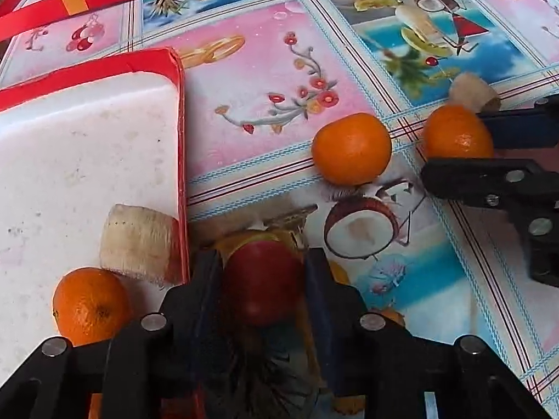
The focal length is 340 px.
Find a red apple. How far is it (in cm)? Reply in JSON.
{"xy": [263, 294], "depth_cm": 9.8}
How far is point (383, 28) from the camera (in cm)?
21.1
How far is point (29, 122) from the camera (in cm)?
19.7
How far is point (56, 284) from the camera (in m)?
0.137
